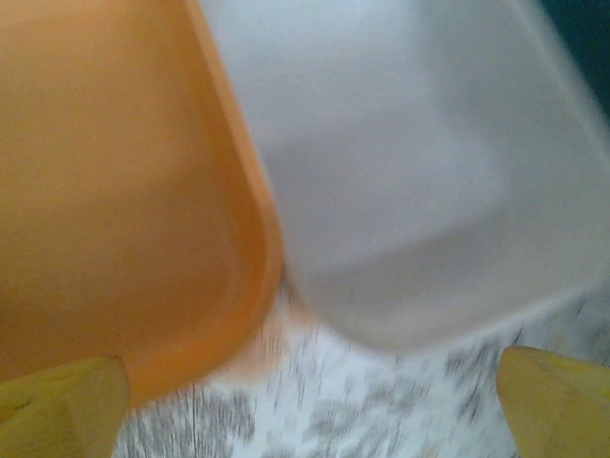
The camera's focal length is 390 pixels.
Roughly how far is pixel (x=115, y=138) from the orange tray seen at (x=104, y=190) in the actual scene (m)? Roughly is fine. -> 0.03
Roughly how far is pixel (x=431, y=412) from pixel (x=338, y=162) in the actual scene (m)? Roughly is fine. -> 0.15
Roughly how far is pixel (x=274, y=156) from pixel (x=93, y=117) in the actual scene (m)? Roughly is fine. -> 0.10
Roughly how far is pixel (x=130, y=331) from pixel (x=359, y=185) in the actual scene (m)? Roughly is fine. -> 0.15
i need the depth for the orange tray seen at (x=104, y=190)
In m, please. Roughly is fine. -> 0.20
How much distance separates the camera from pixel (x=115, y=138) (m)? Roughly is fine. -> 0.21
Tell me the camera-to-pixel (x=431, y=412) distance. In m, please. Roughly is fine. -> 0.20
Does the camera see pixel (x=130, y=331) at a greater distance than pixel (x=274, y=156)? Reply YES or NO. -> NO
